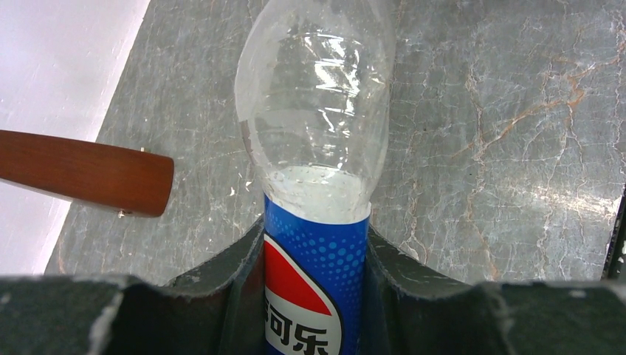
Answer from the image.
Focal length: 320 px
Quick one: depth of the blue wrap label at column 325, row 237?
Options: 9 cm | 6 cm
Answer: 9 cm
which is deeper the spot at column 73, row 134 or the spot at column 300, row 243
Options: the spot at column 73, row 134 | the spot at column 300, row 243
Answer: the spot at column 73, row 134
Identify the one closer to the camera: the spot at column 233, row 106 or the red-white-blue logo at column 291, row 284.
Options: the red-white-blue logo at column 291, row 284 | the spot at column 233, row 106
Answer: the red-white-blue logo at column 291, row 284
